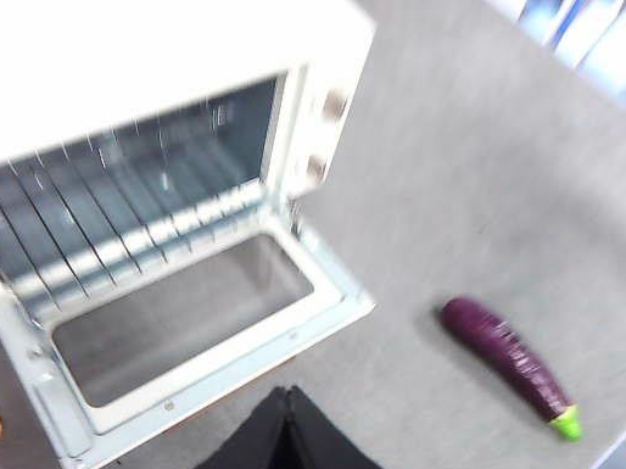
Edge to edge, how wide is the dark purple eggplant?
3.5 centimetres
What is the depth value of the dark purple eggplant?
52.8 centimetres
